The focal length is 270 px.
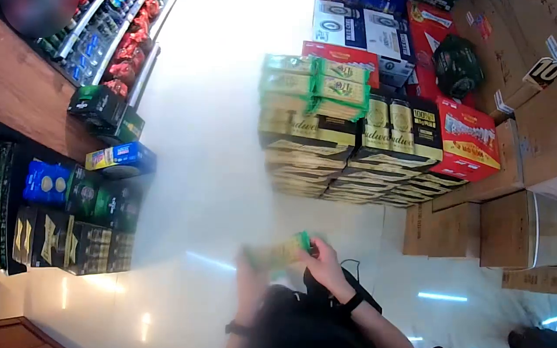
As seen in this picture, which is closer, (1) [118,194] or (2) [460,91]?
(2) [460,91]

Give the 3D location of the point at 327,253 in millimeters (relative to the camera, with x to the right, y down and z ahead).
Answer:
(103, 161, 530)

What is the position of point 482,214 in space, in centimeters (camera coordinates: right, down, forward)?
(81.8, 13.8, 83.3)

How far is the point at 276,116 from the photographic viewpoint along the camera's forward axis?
0.729m

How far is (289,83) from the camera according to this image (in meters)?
0.645

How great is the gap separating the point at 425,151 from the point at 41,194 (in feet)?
4.883

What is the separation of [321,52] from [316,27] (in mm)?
157

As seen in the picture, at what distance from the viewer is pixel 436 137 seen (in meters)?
0.721

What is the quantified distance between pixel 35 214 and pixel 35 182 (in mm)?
140

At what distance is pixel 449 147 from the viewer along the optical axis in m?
0.713

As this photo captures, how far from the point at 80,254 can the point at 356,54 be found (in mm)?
1476

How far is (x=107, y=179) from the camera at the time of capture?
1308 mm

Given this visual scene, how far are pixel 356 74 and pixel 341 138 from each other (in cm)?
18.2

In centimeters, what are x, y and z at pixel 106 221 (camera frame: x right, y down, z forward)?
(-95.2, 25.0, 124.8)

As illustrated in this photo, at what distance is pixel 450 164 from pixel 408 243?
2.676ft

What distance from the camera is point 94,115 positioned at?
1.201 metres

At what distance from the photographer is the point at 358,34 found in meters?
0.906

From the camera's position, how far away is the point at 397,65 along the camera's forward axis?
2.974 feet

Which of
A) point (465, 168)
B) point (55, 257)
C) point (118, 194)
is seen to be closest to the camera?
point (465, 168)

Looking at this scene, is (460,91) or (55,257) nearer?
(460,91)

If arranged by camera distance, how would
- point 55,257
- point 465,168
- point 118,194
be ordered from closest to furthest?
point 465,168 → point 55,257 → point 118,194

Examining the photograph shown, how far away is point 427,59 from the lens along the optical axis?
2.925 ft
